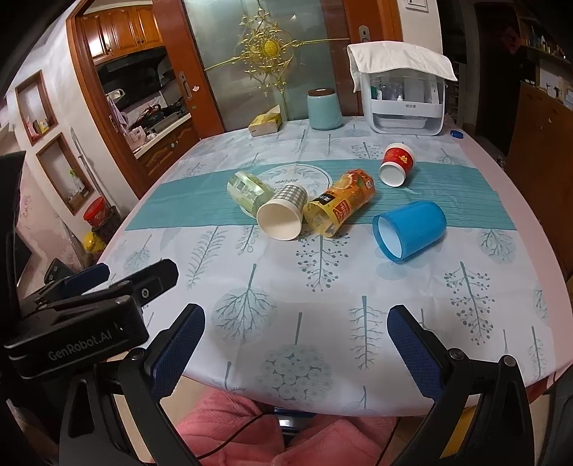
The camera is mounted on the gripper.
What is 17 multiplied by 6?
102
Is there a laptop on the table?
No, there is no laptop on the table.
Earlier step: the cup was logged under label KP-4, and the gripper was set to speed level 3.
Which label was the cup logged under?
KP-4
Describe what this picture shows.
A black two-fingered gripper is held over a dining table with several cups lying or standing on it, with a kitchen visible through a doorway behind.
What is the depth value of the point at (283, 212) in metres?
0.343 m
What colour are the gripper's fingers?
Black
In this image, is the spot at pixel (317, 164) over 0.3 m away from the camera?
Yes
